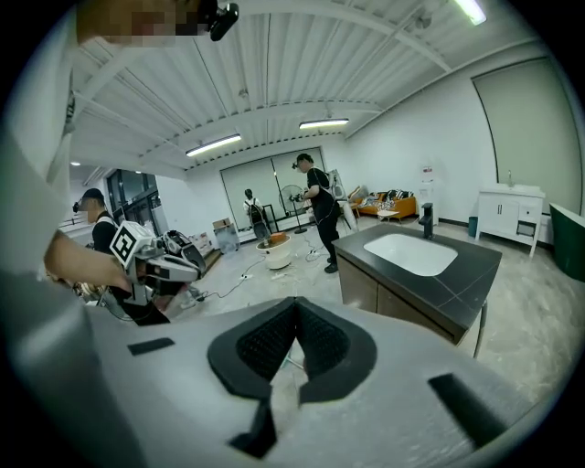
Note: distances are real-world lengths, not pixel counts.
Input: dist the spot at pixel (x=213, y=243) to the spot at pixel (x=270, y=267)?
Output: About 3.19 metres, straight-line.
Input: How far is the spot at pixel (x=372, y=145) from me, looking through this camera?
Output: I'd say 3.26 metres.
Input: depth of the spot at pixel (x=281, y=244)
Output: Maybe 2.34 metres.
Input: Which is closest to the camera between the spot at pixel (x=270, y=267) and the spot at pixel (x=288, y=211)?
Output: Looks like the spot at pixel (x=270, y=267).
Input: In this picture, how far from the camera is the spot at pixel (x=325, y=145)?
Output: 4.24 metres, roughly.
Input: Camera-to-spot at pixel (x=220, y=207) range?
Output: Roughly 4.29 metres.
